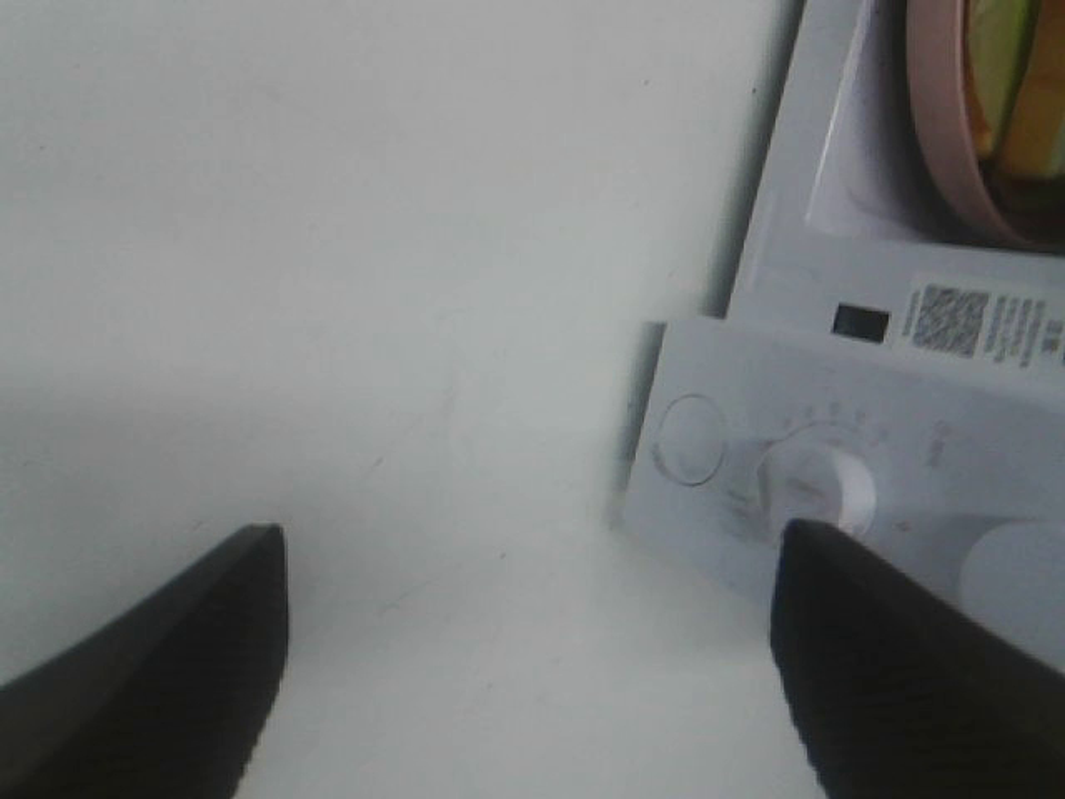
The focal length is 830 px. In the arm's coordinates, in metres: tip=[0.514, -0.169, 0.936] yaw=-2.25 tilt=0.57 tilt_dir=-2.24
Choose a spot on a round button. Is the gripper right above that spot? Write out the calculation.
Round button: at (689, 445)
Going straight down, the gripper lands at: (208, 292)
Gap right in the picture ≈ 0.168 m
Gap up in the picture ≈ -0.075 m
Picture right, in the arm's axes = (cos(yaw), sin(yaw)) = (cos(-2.25), sin(-2.25)) = (-0.628, -0.778)
Picture up, in the arm's axes = (-sin(yaw), cos(yaw)) = (0.778, -0.628)
Move = gap right × picture right + gap up × picture up = 0.168 × (-0.628, -0.778) + (-0.075) × (0.778, -0.628) = (-0.164, -0.084) m
Goal = tip + move = (0.514, -0.169) + (-0.164, -0.084) = (0.350, -0.253) m
Length of the move = √((-0.164)² + (-0.084)²) = 0.184 m
Lined up (within 0.02 m)? 0.184 ≥ 0.02, so no
